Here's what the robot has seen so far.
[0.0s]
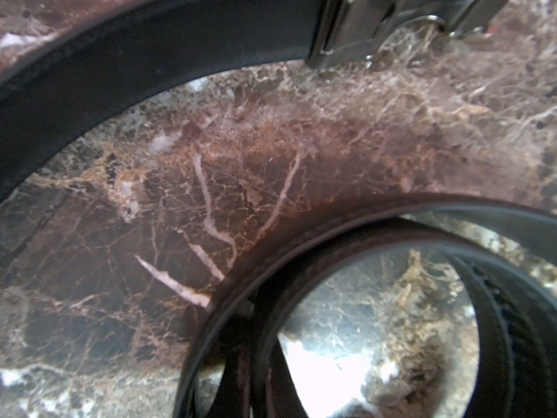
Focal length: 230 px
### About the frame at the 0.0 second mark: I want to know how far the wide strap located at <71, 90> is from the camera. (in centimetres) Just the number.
7.0

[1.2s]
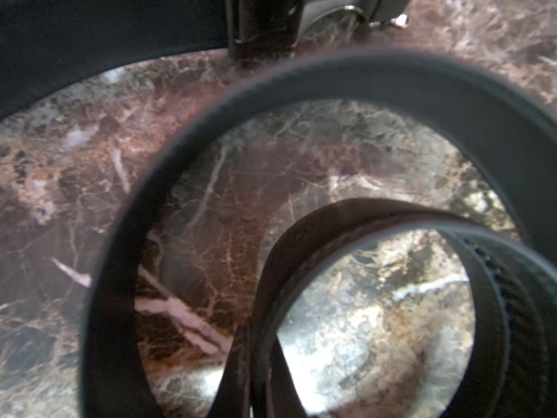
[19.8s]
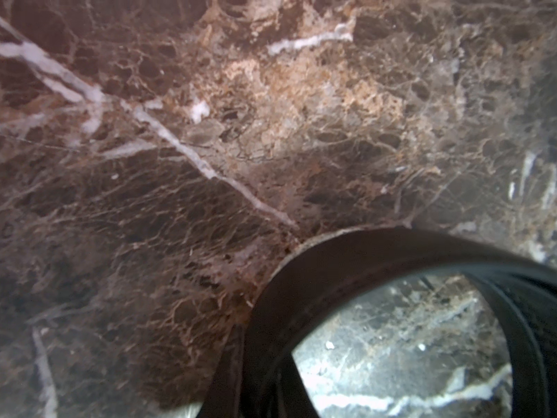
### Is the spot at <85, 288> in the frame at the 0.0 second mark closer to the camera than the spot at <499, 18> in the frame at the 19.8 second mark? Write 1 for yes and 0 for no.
1

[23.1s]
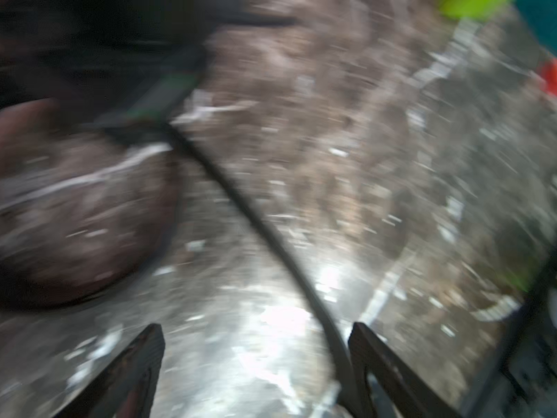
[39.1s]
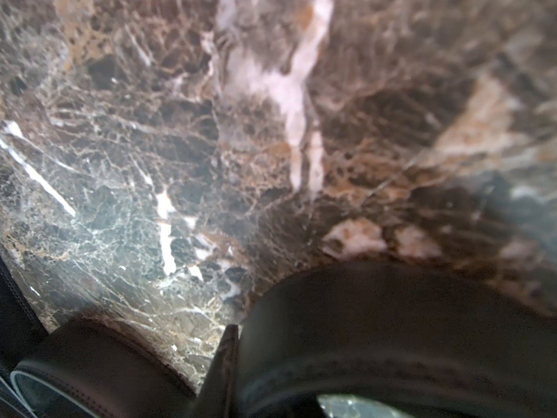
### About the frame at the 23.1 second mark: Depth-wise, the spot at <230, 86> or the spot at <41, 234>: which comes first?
spot at <41, 234>

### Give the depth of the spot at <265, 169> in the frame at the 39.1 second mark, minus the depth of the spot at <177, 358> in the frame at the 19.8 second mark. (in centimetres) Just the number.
-2.4

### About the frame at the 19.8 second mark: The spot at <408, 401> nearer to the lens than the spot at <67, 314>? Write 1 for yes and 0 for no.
0

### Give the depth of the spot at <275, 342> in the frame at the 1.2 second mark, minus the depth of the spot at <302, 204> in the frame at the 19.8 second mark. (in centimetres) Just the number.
-2.1

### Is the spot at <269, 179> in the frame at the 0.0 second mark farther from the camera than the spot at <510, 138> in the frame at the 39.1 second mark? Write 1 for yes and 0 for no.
1

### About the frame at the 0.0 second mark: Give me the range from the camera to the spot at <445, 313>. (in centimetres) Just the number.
10.8

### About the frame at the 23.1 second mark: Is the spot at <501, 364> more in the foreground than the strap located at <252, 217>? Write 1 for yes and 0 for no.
0

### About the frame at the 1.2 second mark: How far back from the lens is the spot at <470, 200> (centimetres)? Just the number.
11.6

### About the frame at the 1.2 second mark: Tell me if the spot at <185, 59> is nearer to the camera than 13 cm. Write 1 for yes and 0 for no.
1

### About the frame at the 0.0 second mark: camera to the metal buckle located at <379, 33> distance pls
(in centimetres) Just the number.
8.8

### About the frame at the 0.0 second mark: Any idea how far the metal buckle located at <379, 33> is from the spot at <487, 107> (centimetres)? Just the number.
5.7

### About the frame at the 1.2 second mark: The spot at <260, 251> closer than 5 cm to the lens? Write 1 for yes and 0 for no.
0

